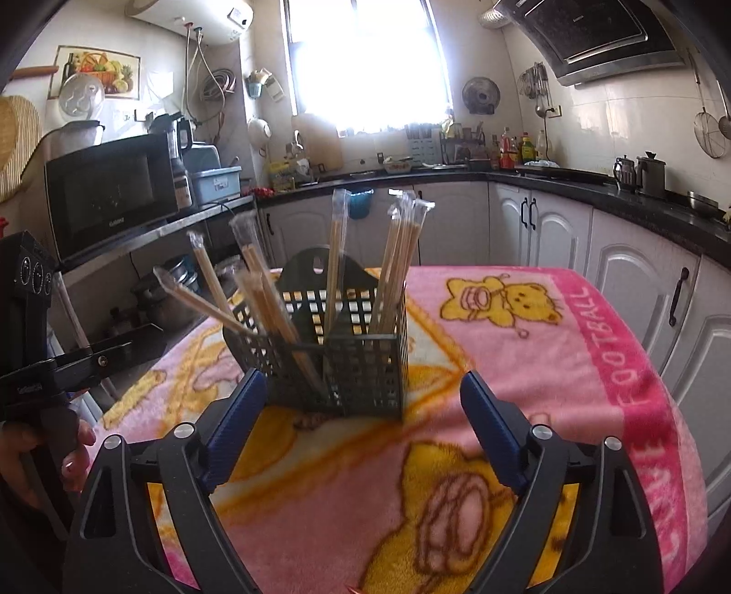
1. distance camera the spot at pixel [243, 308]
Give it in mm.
290
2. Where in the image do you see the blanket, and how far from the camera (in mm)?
[570, 365], 272 mm
